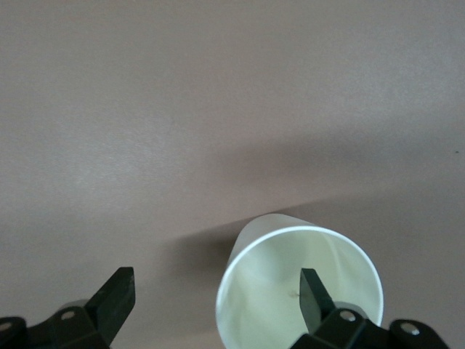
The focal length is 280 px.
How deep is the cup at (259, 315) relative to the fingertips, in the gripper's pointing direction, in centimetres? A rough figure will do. I'd say 1 centimetre.
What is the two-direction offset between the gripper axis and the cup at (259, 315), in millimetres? Shift 26 millimetres right and 26 millimetres down.
